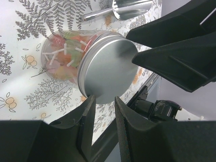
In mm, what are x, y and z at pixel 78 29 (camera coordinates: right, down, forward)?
(-47, -92, 229)

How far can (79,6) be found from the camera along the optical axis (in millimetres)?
221

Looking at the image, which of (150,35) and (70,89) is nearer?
(150,35)

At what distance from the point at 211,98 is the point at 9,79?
2.445ft

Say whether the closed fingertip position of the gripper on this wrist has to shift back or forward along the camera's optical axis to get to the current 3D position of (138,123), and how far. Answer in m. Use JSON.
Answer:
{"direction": "back", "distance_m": 0.076}

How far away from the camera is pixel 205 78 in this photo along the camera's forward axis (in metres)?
0.14

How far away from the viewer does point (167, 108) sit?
0.42 meters

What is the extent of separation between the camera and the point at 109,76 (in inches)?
6.02

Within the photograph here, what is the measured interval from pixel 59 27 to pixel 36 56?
57 millimetres

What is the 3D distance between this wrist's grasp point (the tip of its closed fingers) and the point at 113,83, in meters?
0.02

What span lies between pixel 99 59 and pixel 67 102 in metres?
0.15

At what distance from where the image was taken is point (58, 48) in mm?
176

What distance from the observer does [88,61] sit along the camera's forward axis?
0.13 metres

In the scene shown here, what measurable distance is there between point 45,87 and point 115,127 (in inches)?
11.56

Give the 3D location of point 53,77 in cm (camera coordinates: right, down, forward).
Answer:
(-8.1, -0.8, 20.8)

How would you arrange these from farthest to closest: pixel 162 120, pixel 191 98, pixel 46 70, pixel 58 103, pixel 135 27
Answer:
1. pixel 191 98
2. pixel 162 120
3. pixel 135 27
4. pixel 58 103
5. pixel 46 70

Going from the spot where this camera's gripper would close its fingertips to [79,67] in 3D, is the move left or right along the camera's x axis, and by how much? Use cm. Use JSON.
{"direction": "left", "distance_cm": 2.6}

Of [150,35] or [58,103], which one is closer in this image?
[150,35]

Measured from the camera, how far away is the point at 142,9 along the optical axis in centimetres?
28.6

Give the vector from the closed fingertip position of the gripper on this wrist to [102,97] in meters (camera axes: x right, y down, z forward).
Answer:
(-0.003, 0.000, 0.012)

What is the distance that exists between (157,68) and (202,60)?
1.77 inches

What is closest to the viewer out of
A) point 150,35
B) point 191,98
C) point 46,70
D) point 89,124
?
point 89,124

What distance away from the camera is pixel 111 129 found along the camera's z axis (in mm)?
417

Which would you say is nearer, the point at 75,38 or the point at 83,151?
the point at 83,151

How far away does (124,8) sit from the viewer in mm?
269

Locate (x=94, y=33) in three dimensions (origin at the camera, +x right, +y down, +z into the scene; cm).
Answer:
(-1.3, -5.8, 15.7)

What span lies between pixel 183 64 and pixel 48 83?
188 millimetres
